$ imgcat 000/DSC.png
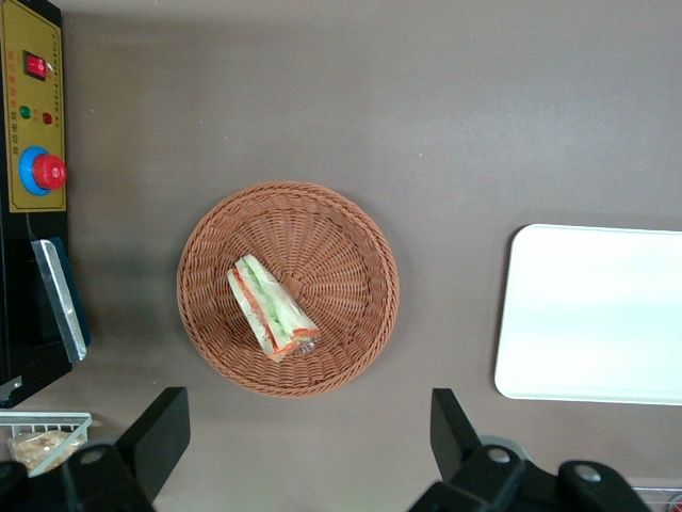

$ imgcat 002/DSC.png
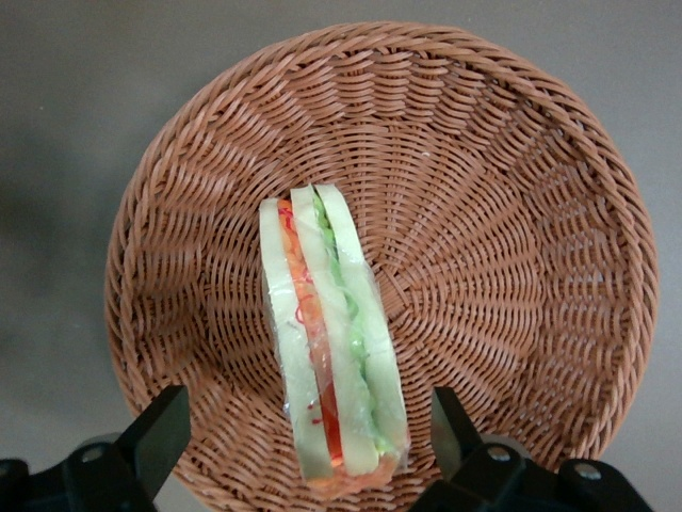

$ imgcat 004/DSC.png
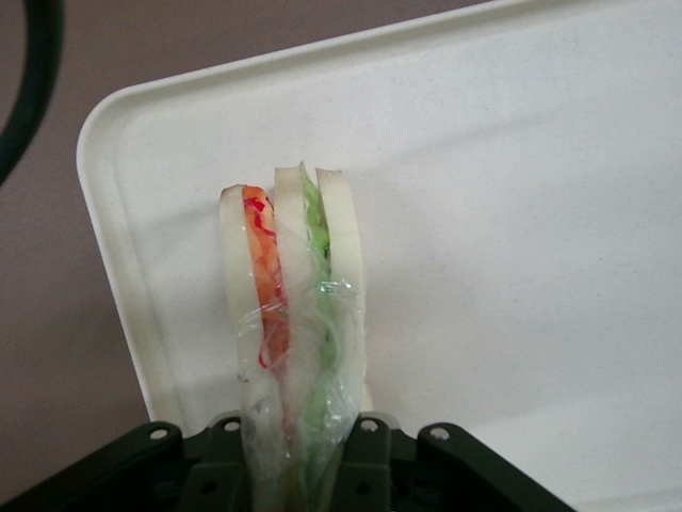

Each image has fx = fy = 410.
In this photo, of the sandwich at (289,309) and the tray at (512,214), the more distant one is the tray.
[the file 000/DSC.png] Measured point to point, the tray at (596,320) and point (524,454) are twenty-four centimetres apart.
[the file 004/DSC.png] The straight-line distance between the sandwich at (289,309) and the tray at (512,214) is twelve centimetres.
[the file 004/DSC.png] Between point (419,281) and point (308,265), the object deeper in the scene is point (419,281).
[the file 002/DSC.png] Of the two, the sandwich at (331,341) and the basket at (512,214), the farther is the basket.
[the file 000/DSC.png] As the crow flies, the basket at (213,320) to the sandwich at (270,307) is twelve centimetres.
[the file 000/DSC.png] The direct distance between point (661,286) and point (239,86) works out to sixty-six centimetres.
